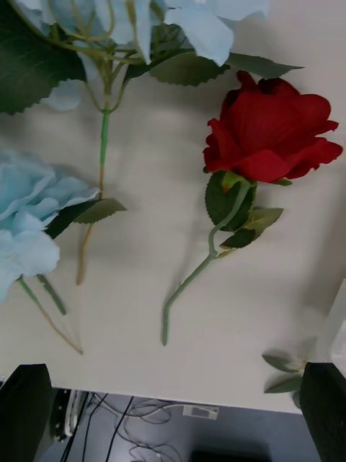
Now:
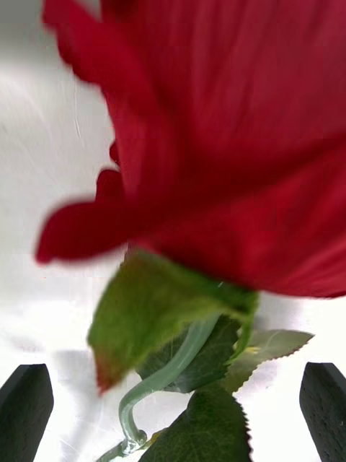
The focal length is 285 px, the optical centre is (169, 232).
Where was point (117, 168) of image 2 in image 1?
[208, 146]
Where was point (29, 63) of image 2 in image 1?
[181, 111]
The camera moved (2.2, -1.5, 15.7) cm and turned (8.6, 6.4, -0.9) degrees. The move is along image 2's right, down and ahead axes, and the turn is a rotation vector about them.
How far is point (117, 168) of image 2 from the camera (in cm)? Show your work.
In image 1: (208, 146)
Lens distortion: small
Without the rotation = (208, 146) rotated by (-8.6, -6.4, 0.9) degrees = (176, 192)
Shift in x = 176 - 117 = 59 px
Pixels from centre = 176 - 169 = 7 px
Depth = (focal length * move right - pixels from centre * move ahead) / shift = (285 * 2.2 - 7 * 15.7) / 59 = (627 - 109.9) / 59 = 517.1 / 59 = 8.8 cm
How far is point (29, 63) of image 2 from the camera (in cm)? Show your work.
In image 1: (181, 111)
Lens distortion: small
Without the rotation = (181, 111) rotated by (-8.6, -6.4, 0.9) degrees = (151, 159)
Shift in x = 151 - 29 = 122 px
Pixels from centre = 151 - 169 = -18 px
Depth = (focal length * move right - pixels from centre * move ahead) / shift = (285 * 2.2 - (-18) * 15.7) / 122 = (627 - (-282.6)) / 122 = 909.6 / 122 = 7.5 cm
